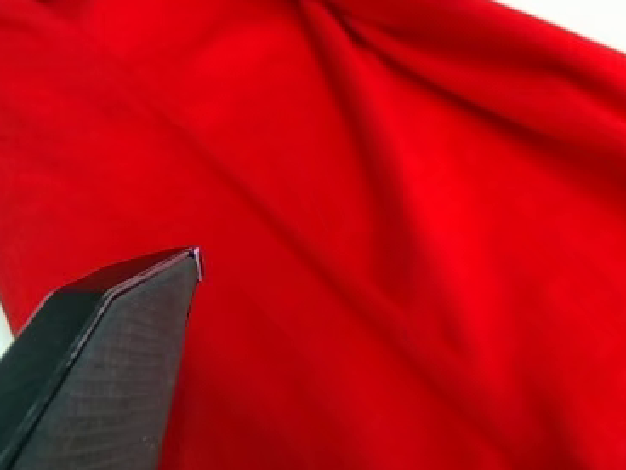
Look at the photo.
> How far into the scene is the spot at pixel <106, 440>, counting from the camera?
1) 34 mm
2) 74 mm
2
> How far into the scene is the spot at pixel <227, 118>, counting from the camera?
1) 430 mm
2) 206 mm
2
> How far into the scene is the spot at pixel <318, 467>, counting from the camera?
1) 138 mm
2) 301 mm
1
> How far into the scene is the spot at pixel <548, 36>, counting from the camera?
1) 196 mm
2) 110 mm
1
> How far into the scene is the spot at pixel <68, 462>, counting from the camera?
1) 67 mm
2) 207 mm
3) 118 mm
1
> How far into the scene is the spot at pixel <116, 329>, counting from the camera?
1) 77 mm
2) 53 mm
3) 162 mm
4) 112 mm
1
